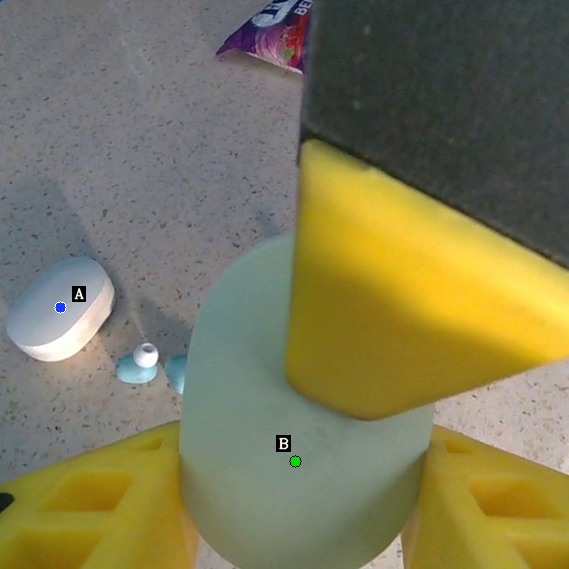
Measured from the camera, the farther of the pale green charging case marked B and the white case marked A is the white case.
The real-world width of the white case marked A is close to 58 mm.
